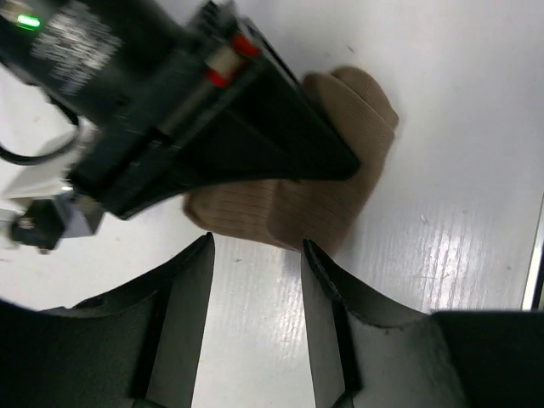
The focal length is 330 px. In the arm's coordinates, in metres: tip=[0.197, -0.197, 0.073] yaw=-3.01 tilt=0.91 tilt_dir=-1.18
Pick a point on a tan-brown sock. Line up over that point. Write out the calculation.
Tan-brown sock: pixel (289, 208)
Going straight down, the gripper lands at: (281, 237)
Gap right in the image ≈ 0.004 m
Gap up in the image ≈ 0.016 m
Image right, in the arm's axes = (cos(yaw), sin(yaw)) = (cos(-3.01), sin(-3.01)) = (-0.991, -0.131)
Image up, in the arm's axes = (-sin(yaw), cos(yaw)) = (0.131, -0.991)
Move = gap right · image right + gap up · image up = 0.004 · (-0.991, -0.131) + 0.016 · (0.131, -0.991) = (-0.002, -0.016) m
Target = tip + move = (0.197, -0.197) + (-0.002, -0.016) = (0.195, -0.213) m
Distance to move = √((-0.002)² + (-0.016)²) = 0.016 m
Lined up before moving (within 0.02 m)? 0.016 < 0.02, so yes
